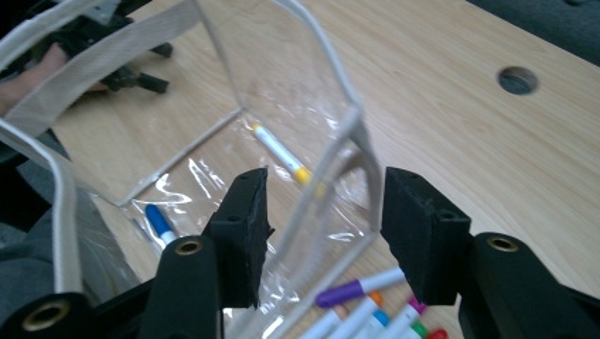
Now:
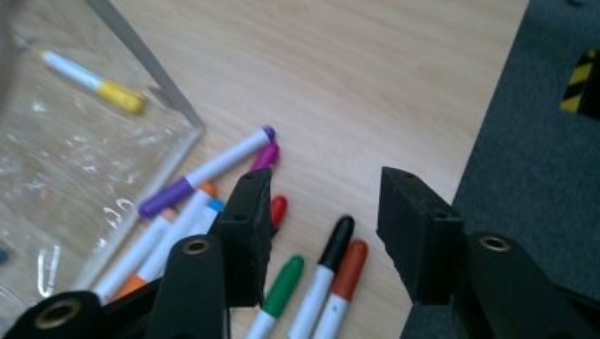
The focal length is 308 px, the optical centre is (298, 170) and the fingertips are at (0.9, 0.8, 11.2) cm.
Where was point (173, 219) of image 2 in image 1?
[343, 318]
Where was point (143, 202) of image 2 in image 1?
[319, 292]
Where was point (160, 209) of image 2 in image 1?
[333, 304]
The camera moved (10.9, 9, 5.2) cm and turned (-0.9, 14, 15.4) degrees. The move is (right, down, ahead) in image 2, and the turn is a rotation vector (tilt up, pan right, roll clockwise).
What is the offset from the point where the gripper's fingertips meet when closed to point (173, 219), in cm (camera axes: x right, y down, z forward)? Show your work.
In image 1: (343, 318)
Lens distortion: small
Corrected for the turn = (343, 318) rotated by (0.9, -14, -15.4) degrees = (304, 302)
Parallax in x = 304 - 173 = 131 px
Pixels from centre = 304 - 298 = 6 px
Depth = (focal length * move right - pixels from centre * move ahead) / parallax = (308 * 10.9 - 6 * 5.2) / 131 = (3357.2 - 31.2) / 131 = 3326 / 131 = 25.4 cm
Right of the camera = (x - centre x) * depth / focal length = (173 - 298) * 25.4 / 308 = -10.3 cm
Down from the camera = (y - centre y) * depth / focal length = (219 - 170) * 25.4 / 308 = 4.0 cm
Offset = (right, down, depth) - fingertips = (-10.3, 4.0, 25.4) - (0.9, 0.8, 11.2) = (-11.2, 3.2, 14.2) cm
If I closed now, would that point be between the fingertips? no
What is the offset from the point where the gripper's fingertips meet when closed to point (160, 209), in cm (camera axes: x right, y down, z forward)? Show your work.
In image 1: (333, 304)
Lens distortion: small
Corrected for the turn = (333, 304) rotated by (0.9, -14, -15.4) degrees = (292, 293)
Parallax in x = 292 - 160 = 132 px
Pixels from centre = 292 - 298 = -6 px
Depth = (focal length * move right - pixels from centre * move ahead) / parallax = (308 * 10.9 - (-6) * 5.2) / 132 = (3357.2 - (-31.2)) / 132 = 3388.4 / 132 = 25.7 cm
Right of the camera = (x - centre x) * depth / focal length = (160 - 298) * 25.7 / 308 = -11.5 cm
Down from the camera = (y - centre y) * depth / focal length = (209 - 170) * 25.7 / 308 = 3.3 cm
Offset = (right, down, depth) - fingertips = (-11.5, 3.3, 25.7) - (0.9, 0.8, 11.2) = (-12.4, 2.5, 14.5) cm
If I closed now, would that point be between the fingertips? no
